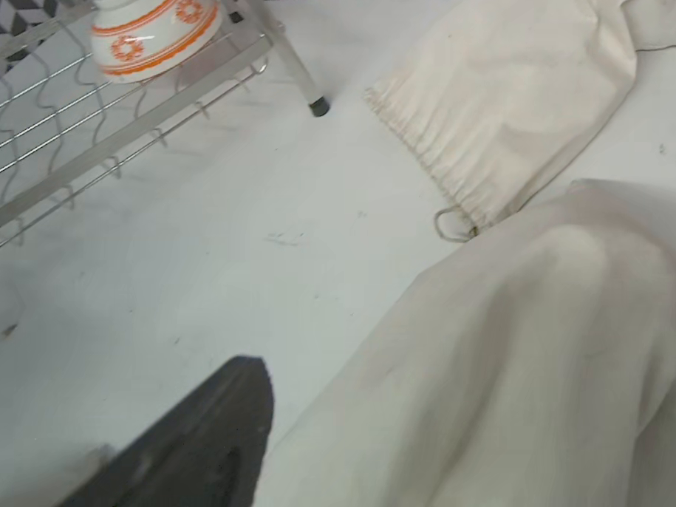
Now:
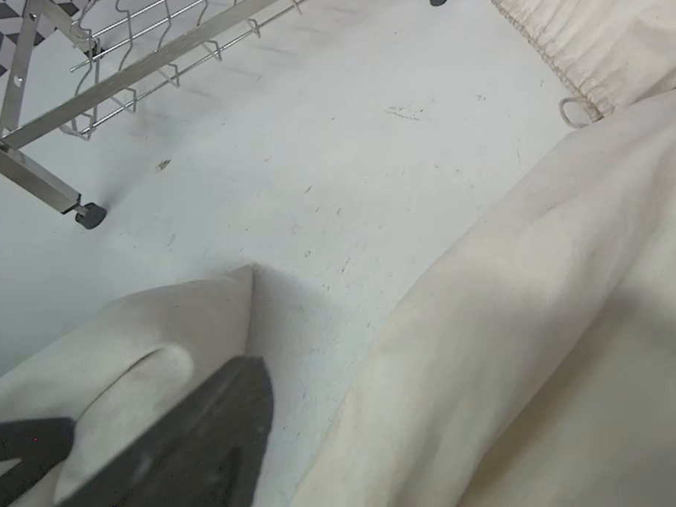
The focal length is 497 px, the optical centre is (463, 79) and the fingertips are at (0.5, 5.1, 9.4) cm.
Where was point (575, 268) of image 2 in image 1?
[409, 434]
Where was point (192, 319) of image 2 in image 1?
out of view
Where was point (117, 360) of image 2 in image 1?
out of view
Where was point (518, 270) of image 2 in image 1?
[354, 447]
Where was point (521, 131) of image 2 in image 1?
[400, 248]
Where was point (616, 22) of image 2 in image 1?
[485, 128]
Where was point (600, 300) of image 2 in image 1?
[445, 455]
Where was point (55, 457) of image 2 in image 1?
out of view
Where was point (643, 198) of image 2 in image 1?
[476, 347]
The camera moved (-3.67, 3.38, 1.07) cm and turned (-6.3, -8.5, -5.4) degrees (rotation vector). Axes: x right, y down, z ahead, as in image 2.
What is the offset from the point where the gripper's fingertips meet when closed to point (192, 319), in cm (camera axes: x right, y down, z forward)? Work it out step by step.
Match in image 1: out of view, so can't triangulate
Depth: about 24.2 cm
Right of the camera: about -13.3 cm
Down from the camera: about 10.9 cm
Offset = (right, down, depth) - fingertips = (-13.3, 10.9, 24.2) - (0.5, 5.1, 9.4) = (-13.8, 5.8, 14.8) cm
Between the fingers? no
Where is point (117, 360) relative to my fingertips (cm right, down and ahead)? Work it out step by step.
Match in image 1: out of view, so can't triangulate
Depth: about 21.7 cm
Right of the camera: about -15.3 cm
Down from the camera: about 11.5 cm
Offset = (right, down, depth) - fingertips = (-15.3, 11.5, 21.7) - (0.5, 5.1, 9.4) = (-15.8, 6.4, 12.3) cm
Between the fingers? no
